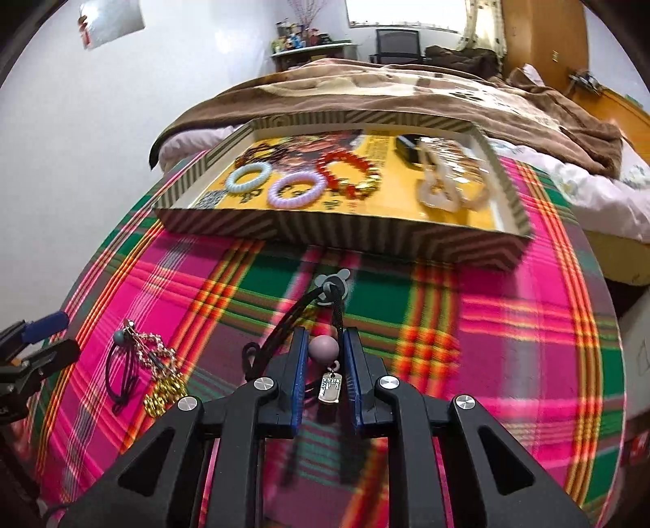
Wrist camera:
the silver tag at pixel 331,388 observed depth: 4 inches
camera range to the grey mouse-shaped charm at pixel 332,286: 6 inches
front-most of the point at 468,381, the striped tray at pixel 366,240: The point at 468,381
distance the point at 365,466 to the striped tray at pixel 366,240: 5 inches
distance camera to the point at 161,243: 9 inches
